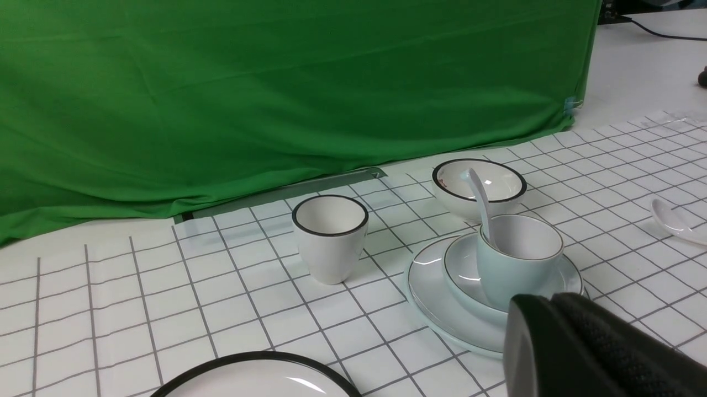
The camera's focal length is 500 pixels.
How far is the spot at x=547, y=81 from where the picture was taken in millimeters? Tell me briefly.

830 millimetres from the camera.

How far is the spot at x=542, y=33 from where the picture was taken in millimeters? Tell me briefly.

779 millimetres from the camera.

How far is the spot at x=664, y=51 from where the picture was taken in millimeters? Tell me briefly.

1375 millimetres from the camera.

How far is the spot at x=68, y=352 from where the picture was taken in millimeters? Tell me briefly.

435 millimetres from the camera.

How far is the spot at x=529, y=224 from where the picture was taken in millimeters? Tell me briefly.

477 millimetres from the camera.

